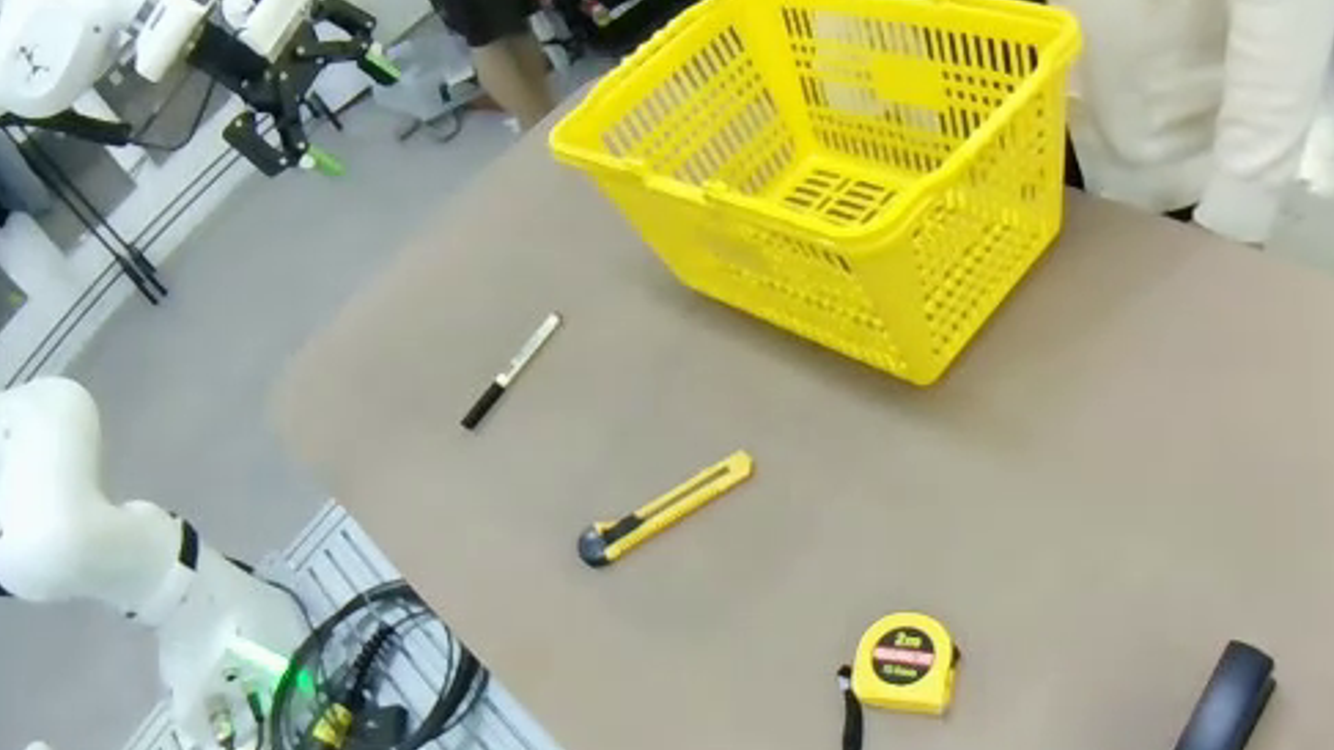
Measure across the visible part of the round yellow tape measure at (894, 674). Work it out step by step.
Actual size ≈ 7.6 cm
Endpoints: (846, 702), (954, 641)
Size in pixels = √((954 − 846)² + (702 − 641)²) = 124 px
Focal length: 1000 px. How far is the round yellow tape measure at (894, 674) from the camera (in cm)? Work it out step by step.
Depth = focal length × actual size ÷ size in pixels = 1000 × 7.6 ÷ 124 = 61.3 cm
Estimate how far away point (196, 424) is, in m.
2.71
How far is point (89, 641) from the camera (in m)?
2.31
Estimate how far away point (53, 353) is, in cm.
328.8
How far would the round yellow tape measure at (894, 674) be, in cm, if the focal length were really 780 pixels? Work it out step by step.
Depth = focal length × actual size ÷ size in pixels = 780 × 7.6 ÷ 124 = 47.8 cm
